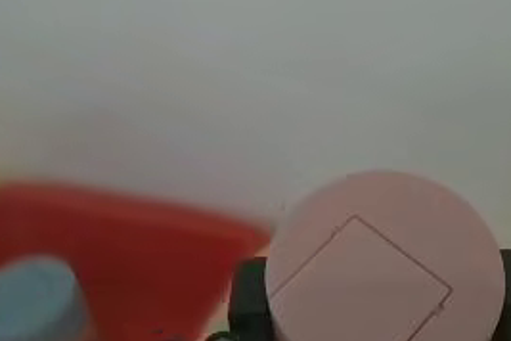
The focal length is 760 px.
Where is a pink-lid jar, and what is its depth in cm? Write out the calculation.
Location: (381, 267)
Edge pixels: (269, 310), (503, 298)
Size in the image = √((503 - 269)² + (310 - 298)²) = 234 px
True size ≈ 4.6 cm
Depth = focal length · true size / size in the image = 760 · 4.6 / 234 = 14.9 cm
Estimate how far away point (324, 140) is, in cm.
36.9
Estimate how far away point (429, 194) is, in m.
0.162
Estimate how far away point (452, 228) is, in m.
0.158
